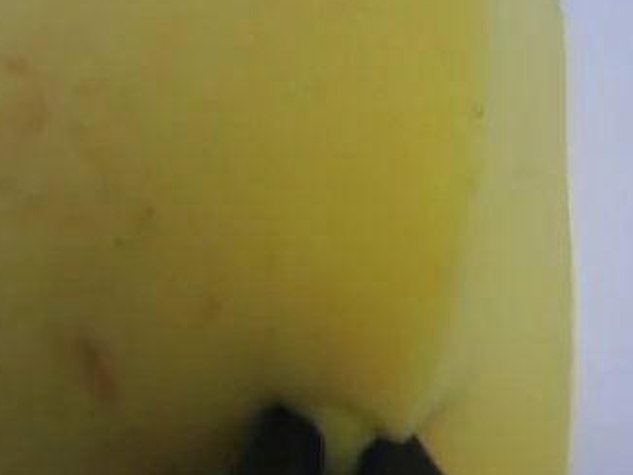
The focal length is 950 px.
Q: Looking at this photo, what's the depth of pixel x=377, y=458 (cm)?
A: 9.9 cm
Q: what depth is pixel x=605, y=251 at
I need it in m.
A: 0.144 m
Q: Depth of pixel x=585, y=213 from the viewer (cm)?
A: 14.7 cm
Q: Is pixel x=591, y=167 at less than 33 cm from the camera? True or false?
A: True
